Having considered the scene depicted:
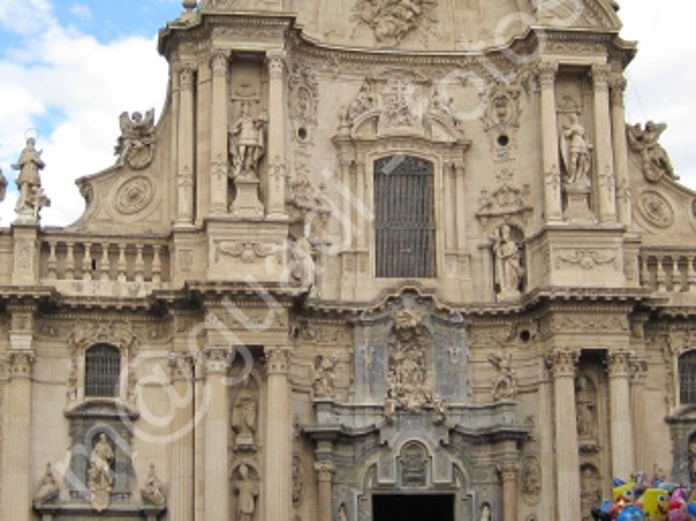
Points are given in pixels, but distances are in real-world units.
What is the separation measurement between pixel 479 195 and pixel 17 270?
12.5m

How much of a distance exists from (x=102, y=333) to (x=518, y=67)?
44.0 feet

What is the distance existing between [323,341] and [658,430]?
892 cm

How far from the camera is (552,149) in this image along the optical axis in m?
39.7

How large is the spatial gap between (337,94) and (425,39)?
117 inches

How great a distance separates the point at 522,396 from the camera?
3943 cm

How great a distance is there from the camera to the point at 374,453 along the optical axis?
125 ft

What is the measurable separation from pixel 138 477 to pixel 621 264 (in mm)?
13280

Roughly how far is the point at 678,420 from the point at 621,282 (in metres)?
3.98

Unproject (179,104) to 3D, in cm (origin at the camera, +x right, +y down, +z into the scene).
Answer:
(-437, -406, 3943)

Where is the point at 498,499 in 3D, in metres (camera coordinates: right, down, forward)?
(3.79, 6.05, 38.54)

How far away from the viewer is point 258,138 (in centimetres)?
3890

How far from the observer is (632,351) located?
3867 centimetres

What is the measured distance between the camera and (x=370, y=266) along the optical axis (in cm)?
4014

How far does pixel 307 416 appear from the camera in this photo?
1525 inches

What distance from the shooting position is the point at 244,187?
3834 cm

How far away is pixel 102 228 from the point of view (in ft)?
128

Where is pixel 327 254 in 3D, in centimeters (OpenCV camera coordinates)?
(-53, -16, 3993)
